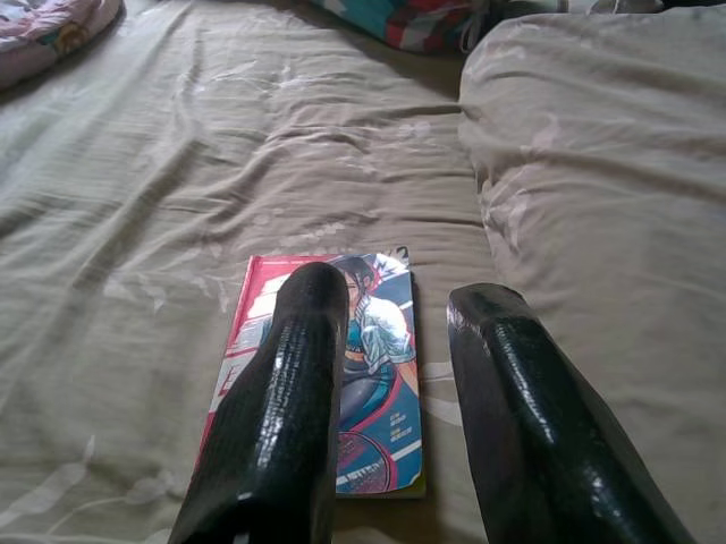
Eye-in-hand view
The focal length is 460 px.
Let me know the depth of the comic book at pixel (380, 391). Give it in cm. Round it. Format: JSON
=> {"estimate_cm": 32}
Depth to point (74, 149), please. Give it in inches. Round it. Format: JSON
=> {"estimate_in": 22}
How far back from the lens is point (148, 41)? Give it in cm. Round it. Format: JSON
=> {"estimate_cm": 75}
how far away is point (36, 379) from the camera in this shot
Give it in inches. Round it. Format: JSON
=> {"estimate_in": 13}
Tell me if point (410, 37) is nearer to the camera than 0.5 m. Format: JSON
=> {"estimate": false}
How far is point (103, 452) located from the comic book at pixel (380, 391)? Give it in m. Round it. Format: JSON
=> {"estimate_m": 0.19}
